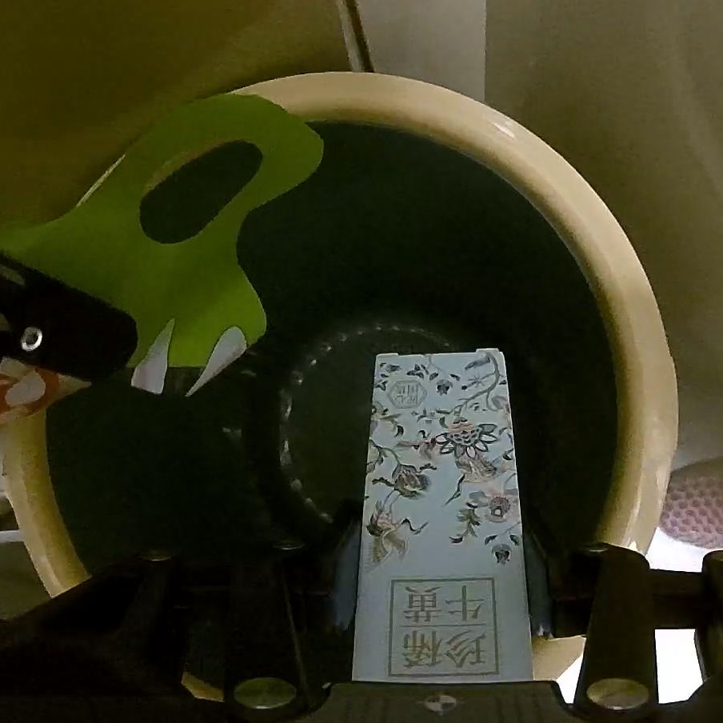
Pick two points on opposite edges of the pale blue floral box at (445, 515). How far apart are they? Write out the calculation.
Physical size ≈ 3.2 cm
Edge pixels: (363, 517), (521, 515)
Size in pixels = √((521 - 363)² + (517 - 515)²) = 158 px
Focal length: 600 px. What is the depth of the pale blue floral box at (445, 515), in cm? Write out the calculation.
Distance from the camera = focal length · physical size / size in pixels = 600 · 3.2 / 158 = 12.2 cm
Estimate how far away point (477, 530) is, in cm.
11.9
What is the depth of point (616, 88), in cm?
19.9
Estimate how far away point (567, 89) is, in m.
0.233
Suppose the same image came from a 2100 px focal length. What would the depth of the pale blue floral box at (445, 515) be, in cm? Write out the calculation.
Distance from the camera = focal length · physical size / size in pixels = 2100 · 3.2 / 158 = 42.5 cm
